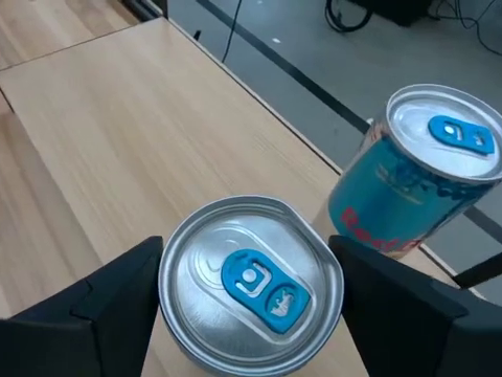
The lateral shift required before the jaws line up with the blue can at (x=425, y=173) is 2.8 inches right.
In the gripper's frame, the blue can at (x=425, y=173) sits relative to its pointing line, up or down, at 0.6 inches up.
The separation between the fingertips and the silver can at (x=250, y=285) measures 0.8 inches.
